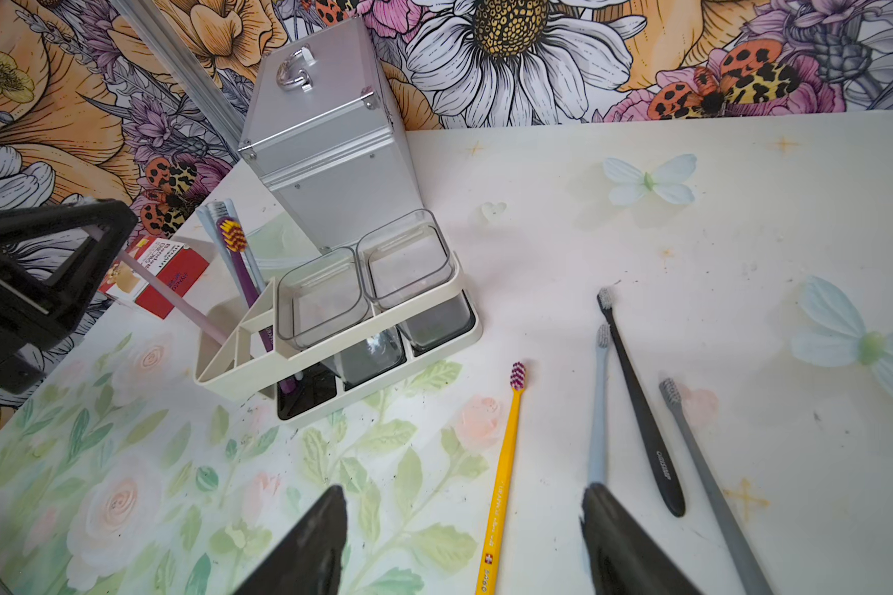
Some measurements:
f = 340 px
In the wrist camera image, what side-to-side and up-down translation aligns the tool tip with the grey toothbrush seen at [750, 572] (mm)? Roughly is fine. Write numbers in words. One hundred eighty-four millimetres to the right / one hundred fifty-six millimetres down
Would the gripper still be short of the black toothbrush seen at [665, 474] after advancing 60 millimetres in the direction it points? Yep
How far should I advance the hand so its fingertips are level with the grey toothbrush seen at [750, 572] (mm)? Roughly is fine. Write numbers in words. Sixty-four millimetres
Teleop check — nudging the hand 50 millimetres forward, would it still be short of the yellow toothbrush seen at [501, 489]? Yep
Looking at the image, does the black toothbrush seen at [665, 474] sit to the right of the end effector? Yep
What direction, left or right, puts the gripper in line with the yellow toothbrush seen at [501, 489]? Right
